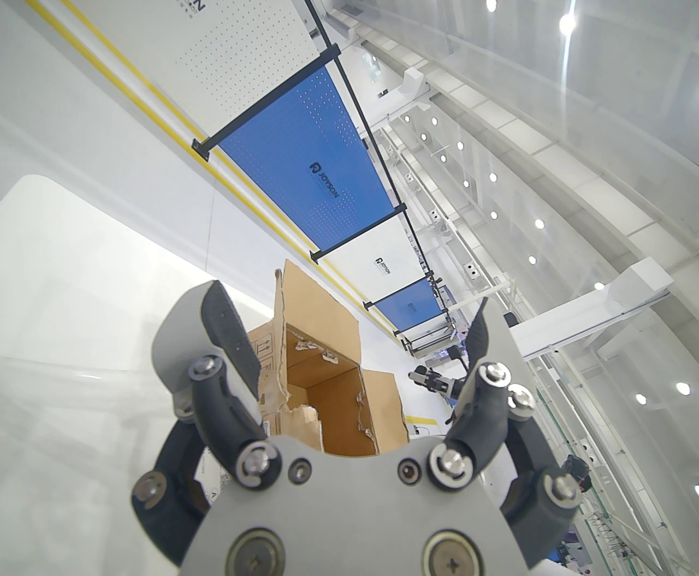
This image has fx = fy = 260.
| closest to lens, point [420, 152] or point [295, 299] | point [295, 299] |
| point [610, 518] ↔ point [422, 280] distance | 7.7 m |
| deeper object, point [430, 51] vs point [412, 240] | point [430, 51] |
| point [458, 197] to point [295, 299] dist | 8.3 m |
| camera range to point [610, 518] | 5.3 m |
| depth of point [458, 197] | 7.7 m |
